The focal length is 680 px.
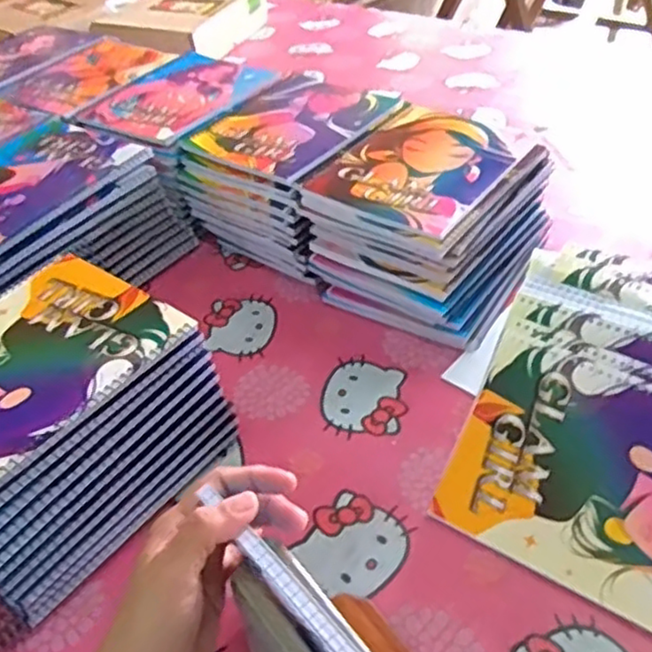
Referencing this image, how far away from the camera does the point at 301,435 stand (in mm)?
560

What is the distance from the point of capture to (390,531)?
49.0 cm

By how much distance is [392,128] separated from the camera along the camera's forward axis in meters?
0.692

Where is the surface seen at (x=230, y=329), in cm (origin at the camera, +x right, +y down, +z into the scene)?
(-9.3, 0.4, 66.2)

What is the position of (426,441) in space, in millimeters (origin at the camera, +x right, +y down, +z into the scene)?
(81, 93, 544)

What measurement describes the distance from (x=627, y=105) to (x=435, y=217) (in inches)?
29.18

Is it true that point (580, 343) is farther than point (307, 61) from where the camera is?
No

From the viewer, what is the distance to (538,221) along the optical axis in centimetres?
67.8

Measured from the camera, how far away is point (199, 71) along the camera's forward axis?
0.847 meters

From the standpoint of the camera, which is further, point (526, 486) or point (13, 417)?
point (526, 486)

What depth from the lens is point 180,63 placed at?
858 mm

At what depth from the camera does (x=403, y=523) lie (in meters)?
0.494

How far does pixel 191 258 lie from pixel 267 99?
201 mm

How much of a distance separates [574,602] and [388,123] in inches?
18.99

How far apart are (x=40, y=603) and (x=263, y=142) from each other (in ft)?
1.517

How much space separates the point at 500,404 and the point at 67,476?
299 mm

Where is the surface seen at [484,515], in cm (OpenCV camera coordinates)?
(11.1, 13.3, 47.7)

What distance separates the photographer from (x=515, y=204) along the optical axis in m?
0.636

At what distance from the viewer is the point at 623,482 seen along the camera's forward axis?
17.79 inches

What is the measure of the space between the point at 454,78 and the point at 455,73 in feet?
0.103

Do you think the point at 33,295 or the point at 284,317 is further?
the point at 284,317

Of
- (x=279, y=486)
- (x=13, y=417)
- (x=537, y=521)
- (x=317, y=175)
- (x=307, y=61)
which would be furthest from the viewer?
(x=307, y=61)

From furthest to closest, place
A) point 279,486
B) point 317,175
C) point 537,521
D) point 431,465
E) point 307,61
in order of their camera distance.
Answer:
point 307,61 > point 317,175 > point 431,465 > point 537,521 > point 279,486
